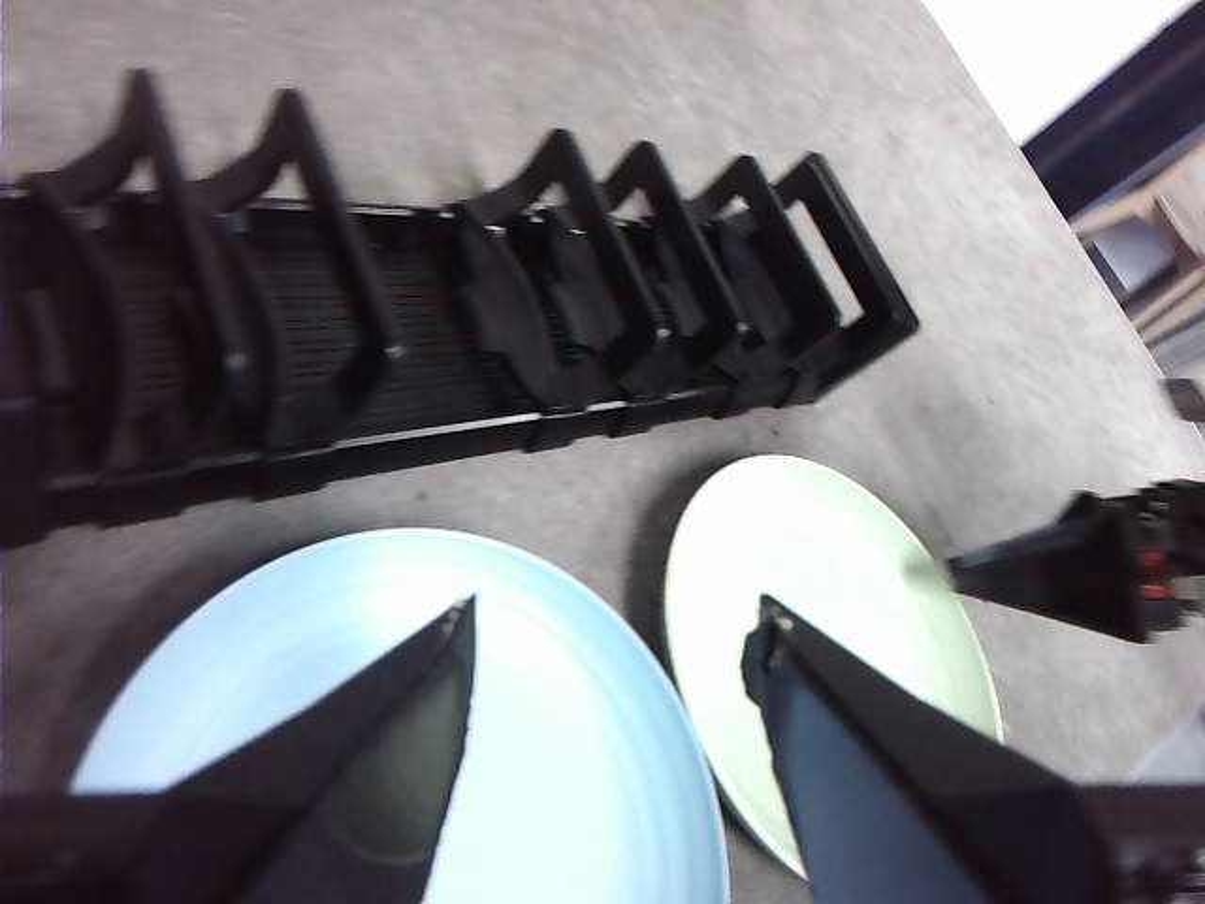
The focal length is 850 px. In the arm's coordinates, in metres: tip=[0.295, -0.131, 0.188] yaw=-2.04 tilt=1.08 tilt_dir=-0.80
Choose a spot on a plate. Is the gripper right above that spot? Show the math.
Plate: pixel (584, 795)
Going straight down, the gripper lands at: (298, 874)
Error right in the image: about 0.093 m
Error up in the image: about 0.034 m
Image right, in the arm's axes = (cos(yaw), sin(yaw)) = (cos(-2.04), sin(-2.04)) = (-0.452, -0.892)
Image up, in the arm's axes = (-sin(yaw), cos(yaw)) = (0.892, -0.452)
Move = error right * image right + error up * image up = 0.093 * (-0.452, -0.892) + 0.034 * (0.892, -0.452) = (-0.012, -0.098) m
Goal = tip + move = (0.295, -0.131) + (-0.012, -0.098) = (0.283, -0.229) m
Length of the move = sqrt((-0.012)^2 + (-0.098)^2) = 0.099 m
Lined up (within 0.02 m)? 0.099 >= 0.02, so no
